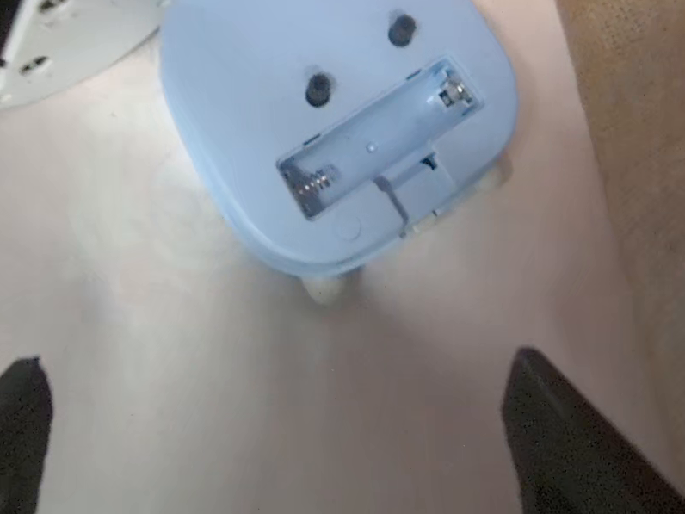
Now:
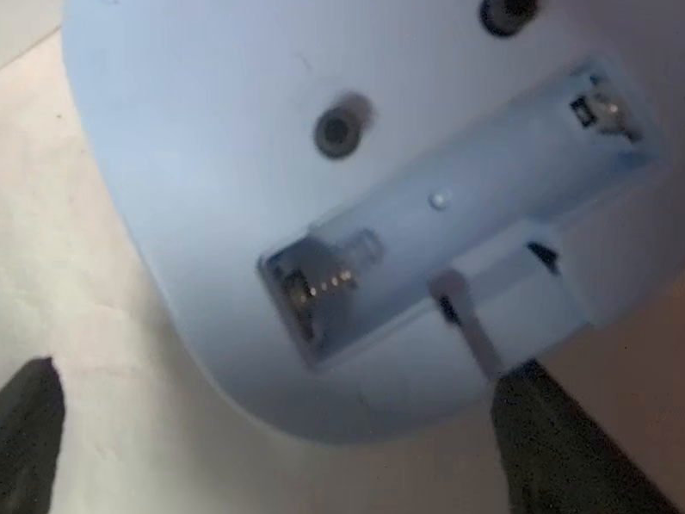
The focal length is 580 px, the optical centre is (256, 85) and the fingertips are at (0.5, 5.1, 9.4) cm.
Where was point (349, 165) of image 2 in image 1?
[324, 110]
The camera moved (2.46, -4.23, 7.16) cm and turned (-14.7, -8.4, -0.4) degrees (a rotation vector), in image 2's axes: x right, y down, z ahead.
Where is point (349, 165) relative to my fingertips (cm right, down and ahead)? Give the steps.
Match in image 1: (324, 110)
Lens distortion: small
Without the rotation = (324, 110) rotated by (14.7, 8.4, 0.4) degrees = (416, -42)
Disparity in y = -42 − 165 = -207 px
Pixels from centre = -42 − 85 = -127 px
Depth = (focal length × move down − pixels from centre × move ahead) ÷ disparity = (580 × (-4.23) − (-127) × 7.16) ÷ (-207) = (-2453.4 − (-909.32)) ÷ (-207) = -1544.08 ÷ (-207) = 7.5 cm
Right of the camera = (x − centre x) × depth ÷ focal length = (349 − 256) × 7.5 ÷ 580 = 1.2 cm
Down from the camera = (y − centre y) × depth ÷ focal length = (165 − 85) × 7.5 ÷ 580 = 1.0 cm
From the fingertips = (right, down, depth) − fingertips = (1.2, 1.0, 7.5) − (0.5, 5.1, 9.4) = (0.7, -4.1, -1.9) cm
If I closed now, would that point be between the fingertips? no
